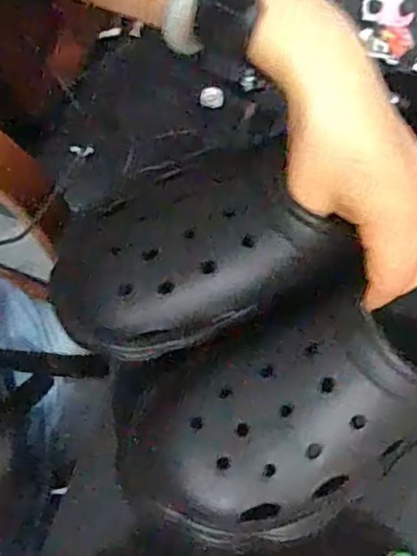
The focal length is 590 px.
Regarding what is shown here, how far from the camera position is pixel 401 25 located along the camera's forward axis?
20.28 inches

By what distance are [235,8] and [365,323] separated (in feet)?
0.573

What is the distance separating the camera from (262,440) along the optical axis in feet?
1.048

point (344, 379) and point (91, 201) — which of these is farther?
point (91, 201)

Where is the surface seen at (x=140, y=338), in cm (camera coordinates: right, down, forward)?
(-4.1, 3.7, 35.5)

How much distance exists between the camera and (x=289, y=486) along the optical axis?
0.319 meters

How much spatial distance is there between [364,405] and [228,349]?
0.079 meters

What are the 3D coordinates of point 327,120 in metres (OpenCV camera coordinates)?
(0.059, -0.078, 0.311)

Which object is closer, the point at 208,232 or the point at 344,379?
the point at 344,379

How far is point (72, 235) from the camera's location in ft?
1.187

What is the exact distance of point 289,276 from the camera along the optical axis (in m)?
0.336

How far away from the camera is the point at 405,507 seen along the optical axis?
398 mm

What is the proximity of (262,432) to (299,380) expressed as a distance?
3.5 centimetres

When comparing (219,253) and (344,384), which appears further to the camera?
(219,253)

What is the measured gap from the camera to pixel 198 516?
0.321 m

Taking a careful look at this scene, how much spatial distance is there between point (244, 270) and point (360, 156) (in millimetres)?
86

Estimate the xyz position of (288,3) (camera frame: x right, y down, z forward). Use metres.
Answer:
(0.038, -0.134, 0.308)

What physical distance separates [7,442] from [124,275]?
0.194 metres

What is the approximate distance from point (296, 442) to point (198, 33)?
0.753ft

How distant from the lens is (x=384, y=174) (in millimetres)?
307

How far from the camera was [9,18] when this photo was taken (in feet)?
1.160
